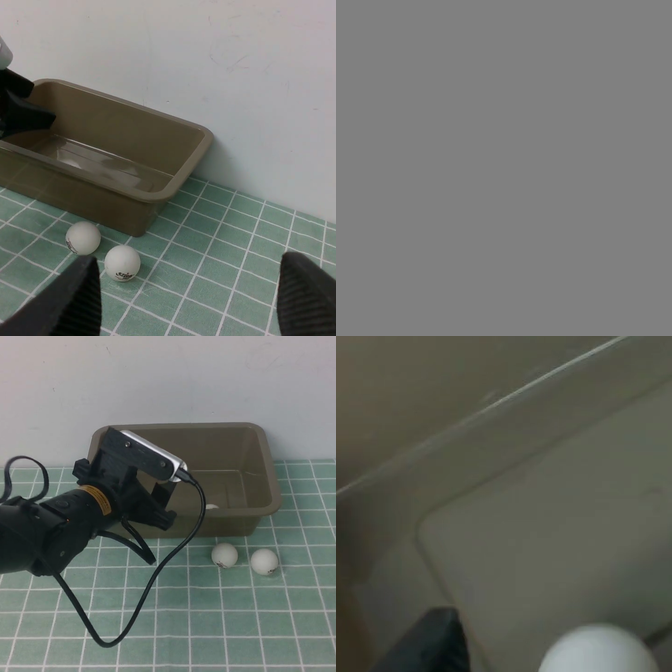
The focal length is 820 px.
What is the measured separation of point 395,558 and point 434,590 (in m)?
0.023

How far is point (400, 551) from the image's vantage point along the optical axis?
318 millimetres

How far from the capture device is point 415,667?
99mm

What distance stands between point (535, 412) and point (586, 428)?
0.024 metres

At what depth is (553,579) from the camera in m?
0.296

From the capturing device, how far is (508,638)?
0.287 m

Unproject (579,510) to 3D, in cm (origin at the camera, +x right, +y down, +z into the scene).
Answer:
(2.9, 0.2, 30.9)

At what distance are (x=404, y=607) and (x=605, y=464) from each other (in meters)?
0.092

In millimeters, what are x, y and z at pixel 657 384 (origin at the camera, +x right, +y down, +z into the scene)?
(64, -50, 334)

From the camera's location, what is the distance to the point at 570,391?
1.126ft

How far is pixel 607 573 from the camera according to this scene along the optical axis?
0.956 feet

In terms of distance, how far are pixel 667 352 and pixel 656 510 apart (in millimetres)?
81

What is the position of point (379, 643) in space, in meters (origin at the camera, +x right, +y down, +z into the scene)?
(-0.043, 0.049, 0.302)

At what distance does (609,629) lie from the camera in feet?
0.840

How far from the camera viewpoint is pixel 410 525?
0.322 meters

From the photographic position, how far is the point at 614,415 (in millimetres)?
330
